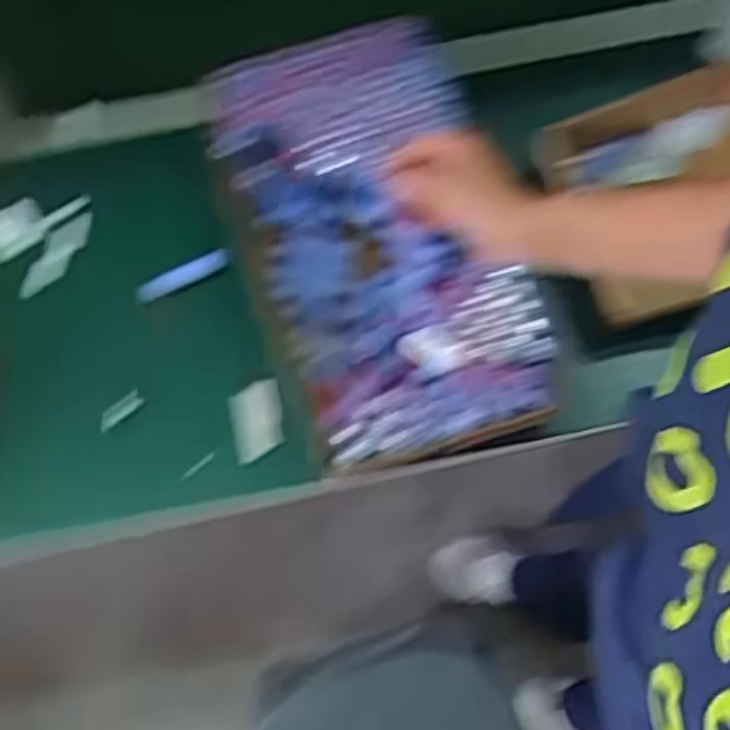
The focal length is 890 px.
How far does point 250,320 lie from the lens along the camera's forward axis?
87.4 cm

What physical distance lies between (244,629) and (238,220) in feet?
3.180

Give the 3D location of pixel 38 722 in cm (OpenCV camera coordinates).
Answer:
(-55.0, 60.3, 149.2)

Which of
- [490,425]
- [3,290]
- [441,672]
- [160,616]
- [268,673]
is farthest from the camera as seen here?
[160,616]

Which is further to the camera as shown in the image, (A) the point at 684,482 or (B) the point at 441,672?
(B) the point at 441,672

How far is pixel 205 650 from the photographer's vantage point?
1408mm

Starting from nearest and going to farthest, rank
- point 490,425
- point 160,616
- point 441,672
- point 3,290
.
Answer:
point 490,425 < point 3,290 < point 441,672 < point 160,616

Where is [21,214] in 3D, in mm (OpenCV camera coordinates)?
(-344, -151, 881)

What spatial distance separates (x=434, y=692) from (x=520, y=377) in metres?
0.402

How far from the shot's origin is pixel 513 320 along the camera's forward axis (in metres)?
0.797

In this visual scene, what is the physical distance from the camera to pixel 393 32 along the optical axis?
904 millimetres

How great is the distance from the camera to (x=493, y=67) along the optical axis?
0.992 metres

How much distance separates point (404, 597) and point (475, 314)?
2.872ft

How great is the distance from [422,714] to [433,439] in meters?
0.367

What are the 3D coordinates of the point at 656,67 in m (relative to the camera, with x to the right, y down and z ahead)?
(0.336, -0.343, 1.023)

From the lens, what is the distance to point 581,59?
1.032 m

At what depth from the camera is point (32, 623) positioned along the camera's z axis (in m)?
1.453

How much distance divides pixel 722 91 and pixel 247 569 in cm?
109.8

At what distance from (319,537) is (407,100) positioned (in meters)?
0.919

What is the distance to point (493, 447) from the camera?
0.833 metres

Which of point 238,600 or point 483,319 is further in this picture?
point 238,600

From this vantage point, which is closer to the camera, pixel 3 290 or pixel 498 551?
pixel 3 290

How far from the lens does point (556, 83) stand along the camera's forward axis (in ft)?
3.290
